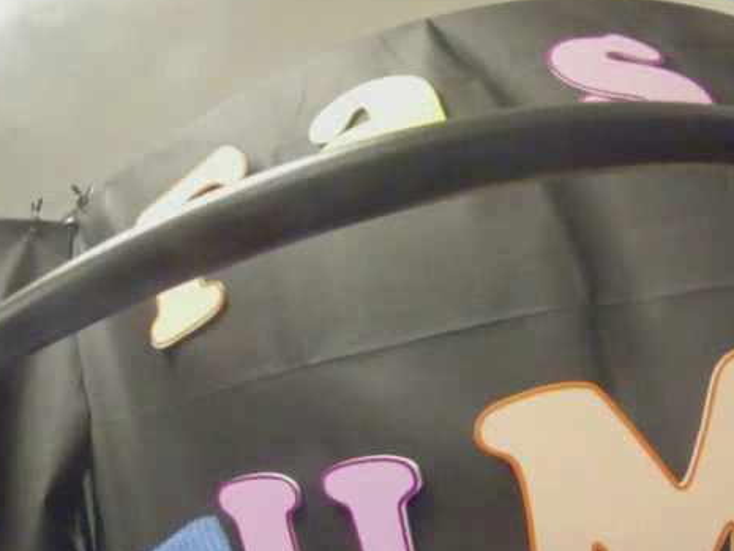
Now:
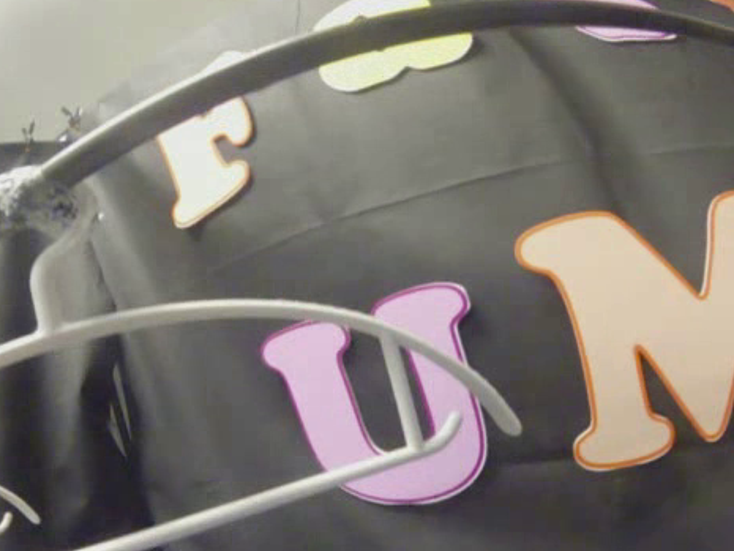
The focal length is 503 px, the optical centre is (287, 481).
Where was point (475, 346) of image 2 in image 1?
[423, 528]
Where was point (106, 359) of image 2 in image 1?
[76, 470]
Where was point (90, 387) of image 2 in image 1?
[55, 498]
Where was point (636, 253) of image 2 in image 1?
[615, 433]
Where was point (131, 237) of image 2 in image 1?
[113, 343]
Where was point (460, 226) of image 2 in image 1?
[427, 385]
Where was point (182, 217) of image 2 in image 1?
[158, 336]
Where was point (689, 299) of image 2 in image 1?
[667, 489]
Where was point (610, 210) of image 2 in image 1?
[592, 377]
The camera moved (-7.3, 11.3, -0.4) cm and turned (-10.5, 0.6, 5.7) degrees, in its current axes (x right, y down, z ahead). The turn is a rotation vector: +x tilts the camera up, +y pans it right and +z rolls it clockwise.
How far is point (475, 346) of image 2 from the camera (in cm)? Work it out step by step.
Same point in image 1: (423, 528)
Lens distortion: too large to triangulate
Estimated depth ≈ 52.5 cm
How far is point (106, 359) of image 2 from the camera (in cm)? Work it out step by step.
Same point in image 1: (76, 470)
Lens distortion: too large to triangulate
Estimated depth ≈ 85.5 cm
